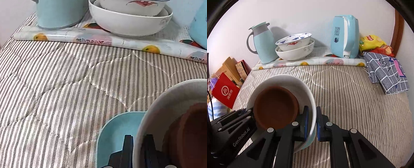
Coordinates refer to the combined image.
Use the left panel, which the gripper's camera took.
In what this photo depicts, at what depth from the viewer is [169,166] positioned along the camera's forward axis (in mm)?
70

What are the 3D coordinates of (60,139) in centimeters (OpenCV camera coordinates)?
(-6.2, 7.5, 20.5)

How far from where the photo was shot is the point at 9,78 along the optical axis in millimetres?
274

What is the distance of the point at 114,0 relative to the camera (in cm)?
27.0

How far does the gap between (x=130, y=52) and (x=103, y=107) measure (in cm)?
14.3

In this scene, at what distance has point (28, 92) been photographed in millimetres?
255

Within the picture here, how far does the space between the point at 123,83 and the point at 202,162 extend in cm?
19.2

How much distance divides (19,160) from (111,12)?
281mm

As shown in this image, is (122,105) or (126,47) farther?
(126,47)

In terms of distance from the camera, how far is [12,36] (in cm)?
35.1

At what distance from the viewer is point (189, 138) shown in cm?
9.8

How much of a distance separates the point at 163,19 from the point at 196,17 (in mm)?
149

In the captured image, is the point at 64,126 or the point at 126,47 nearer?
the point at 64,126

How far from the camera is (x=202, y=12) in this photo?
30.8 cm

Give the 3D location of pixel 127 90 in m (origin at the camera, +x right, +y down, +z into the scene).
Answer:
(0.039, 0.012, 0.257)

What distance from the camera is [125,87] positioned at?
10.33 inches

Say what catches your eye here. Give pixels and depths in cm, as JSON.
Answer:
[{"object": "large white bowl", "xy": [203, 95], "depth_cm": 10.9}, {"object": "light blue plate", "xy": [114, 141], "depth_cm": 18.2}, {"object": "brown bowl", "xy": [203, 141], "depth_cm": 9.9}, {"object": "fruit-print mat", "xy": [114, 41], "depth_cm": 31.2}]

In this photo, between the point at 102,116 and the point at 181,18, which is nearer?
the point at 102,116
